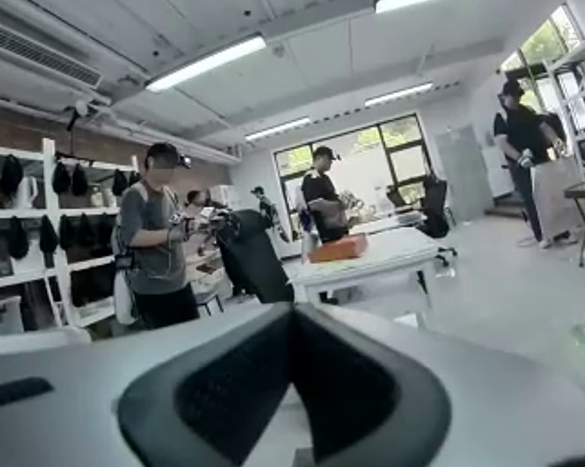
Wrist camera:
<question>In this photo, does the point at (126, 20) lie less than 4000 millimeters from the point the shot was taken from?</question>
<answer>Yes.</answer>
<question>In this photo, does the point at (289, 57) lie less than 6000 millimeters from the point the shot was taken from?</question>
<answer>Yes.</answer>
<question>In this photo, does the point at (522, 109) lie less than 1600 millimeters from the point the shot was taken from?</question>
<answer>No.</answer>
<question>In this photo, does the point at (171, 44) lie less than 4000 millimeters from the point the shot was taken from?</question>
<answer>Yes.</answer>
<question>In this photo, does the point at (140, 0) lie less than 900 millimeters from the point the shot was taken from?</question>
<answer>No.</answer>
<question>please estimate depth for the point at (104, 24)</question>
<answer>It's roughly 152.8 centimeters from the lens.</answer>
